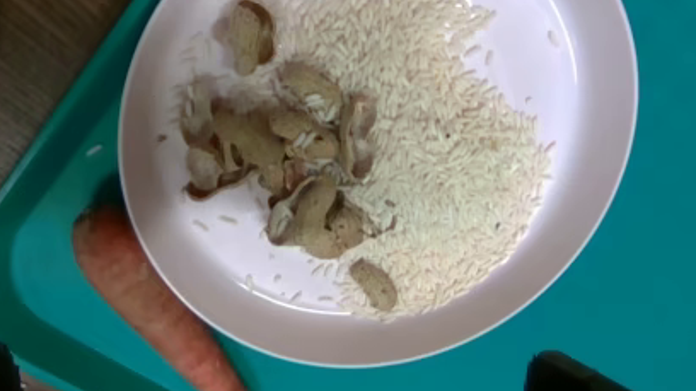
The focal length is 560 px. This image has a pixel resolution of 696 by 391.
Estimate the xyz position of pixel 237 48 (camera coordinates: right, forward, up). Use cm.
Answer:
(-3.7, 18.3, 5.0)

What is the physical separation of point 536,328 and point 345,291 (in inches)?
3.95

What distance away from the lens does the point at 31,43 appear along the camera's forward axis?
179 millimetres

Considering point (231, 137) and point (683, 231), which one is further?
point (683, 231)

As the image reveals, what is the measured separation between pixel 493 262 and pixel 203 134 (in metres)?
0.136

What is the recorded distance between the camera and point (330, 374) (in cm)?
26.4

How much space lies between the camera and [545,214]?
0.242m

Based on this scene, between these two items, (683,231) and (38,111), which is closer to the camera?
(38,111)

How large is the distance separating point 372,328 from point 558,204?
0.093m

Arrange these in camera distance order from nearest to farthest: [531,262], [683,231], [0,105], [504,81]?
[0,105]
[504,81]
[531,262]
[683,231]

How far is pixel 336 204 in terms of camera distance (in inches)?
8.05

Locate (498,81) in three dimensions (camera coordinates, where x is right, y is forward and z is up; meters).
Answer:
(0.056, 0.215, 0.043)

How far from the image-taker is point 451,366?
10.92 inches

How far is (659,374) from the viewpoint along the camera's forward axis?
1.013 ft

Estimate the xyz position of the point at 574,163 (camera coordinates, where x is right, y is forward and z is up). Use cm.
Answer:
(8.9, 23.3, 1.3)

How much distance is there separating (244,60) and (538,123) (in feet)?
0.387

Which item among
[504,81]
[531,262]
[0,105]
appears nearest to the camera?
[0,105]

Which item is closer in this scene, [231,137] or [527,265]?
[231,137]

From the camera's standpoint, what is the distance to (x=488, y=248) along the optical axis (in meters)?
0.244

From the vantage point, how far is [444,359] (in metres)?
0.275

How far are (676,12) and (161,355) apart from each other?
0.789 ft

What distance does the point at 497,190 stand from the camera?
0.230 meters

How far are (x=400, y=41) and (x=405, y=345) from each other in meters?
0.126
